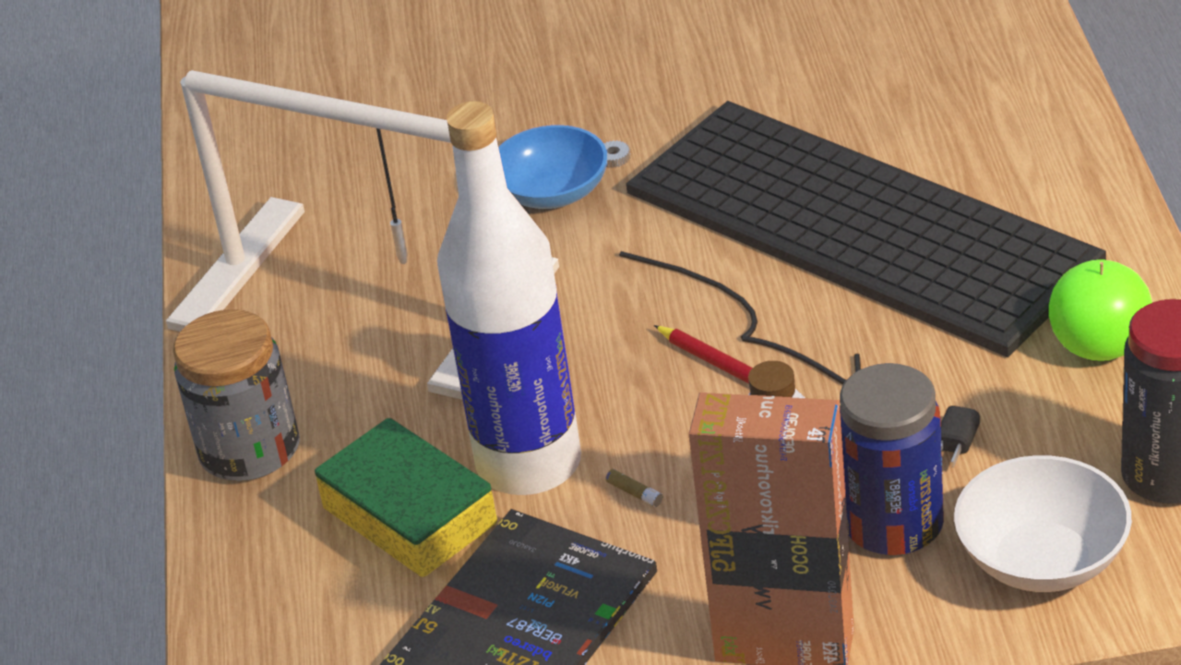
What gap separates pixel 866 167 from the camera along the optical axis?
6.886 ft

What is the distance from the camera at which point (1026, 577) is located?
1720 millimetres

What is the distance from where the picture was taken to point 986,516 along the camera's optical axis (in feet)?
5.899

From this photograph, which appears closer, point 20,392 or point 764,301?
point 764,301

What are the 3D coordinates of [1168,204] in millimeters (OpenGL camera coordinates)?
(650, 144, -3030)

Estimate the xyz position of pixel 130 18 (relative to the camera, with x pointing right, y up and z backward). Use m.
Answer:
(-0.607, 0.413, -3.557)

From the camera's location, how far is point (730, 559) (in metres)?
1.681

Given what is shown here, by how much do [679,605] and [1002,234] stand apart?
1.391ft

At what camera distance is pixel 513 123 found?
222.4cm

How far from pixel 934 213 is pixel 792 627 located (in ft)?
1.492

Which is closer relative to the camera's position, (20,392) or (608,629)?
(608,629)

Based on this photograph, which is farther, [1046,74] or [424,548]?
[1046,74]

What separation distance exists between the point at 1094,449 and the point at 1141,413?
10.0cm

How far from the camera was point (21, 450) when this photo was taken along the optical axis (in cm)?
292.6

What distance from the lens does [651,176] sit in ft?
6.955

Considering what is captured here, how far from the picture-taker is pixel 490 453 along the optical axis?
6.133 feet

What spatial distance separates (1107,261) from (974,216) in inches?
6.04
